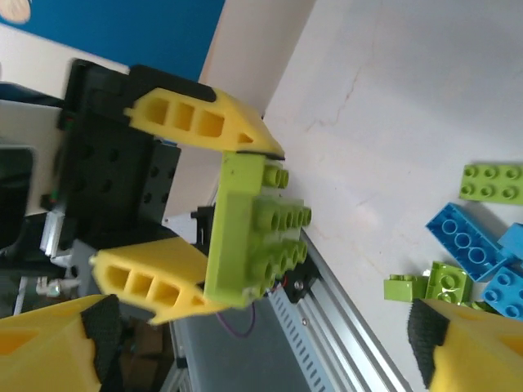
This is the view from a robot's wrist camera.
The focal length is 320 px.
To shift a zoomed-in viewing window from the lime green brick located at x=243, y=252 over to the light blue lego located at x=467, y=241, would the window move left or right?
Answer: right
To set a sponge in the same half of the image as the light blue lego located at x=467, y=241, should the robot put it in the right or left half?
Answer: right
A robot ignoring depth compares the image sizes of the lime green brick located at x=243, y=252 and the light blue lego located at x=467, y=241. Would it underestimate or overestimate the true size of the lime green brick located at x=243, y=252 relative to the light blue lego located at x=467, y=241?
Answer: overestimate
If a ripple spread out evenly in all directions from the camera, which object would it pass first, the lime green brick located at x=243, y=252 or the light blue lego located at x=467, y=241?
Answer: the lime green brick
